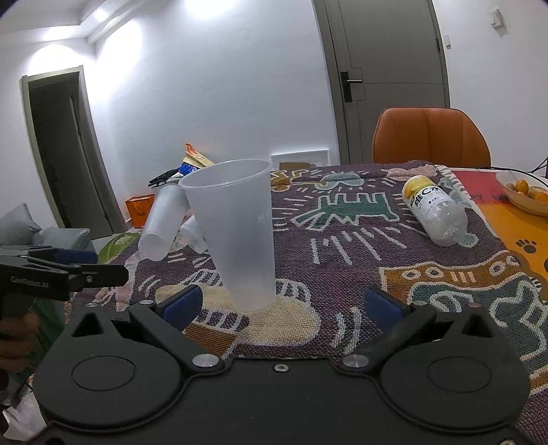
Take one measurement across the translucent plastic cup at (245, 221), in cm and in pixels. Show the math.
Actual size ≈ 14.3 cm
Edge pixels: (220, 163), (275, 289)
Size in the image = √((275 - 220)² + (289 - 163)²) = 137 px
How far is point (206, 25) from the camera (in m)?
1.52
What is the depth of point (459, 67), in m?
1.06
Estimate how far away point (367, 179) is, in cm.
55.1
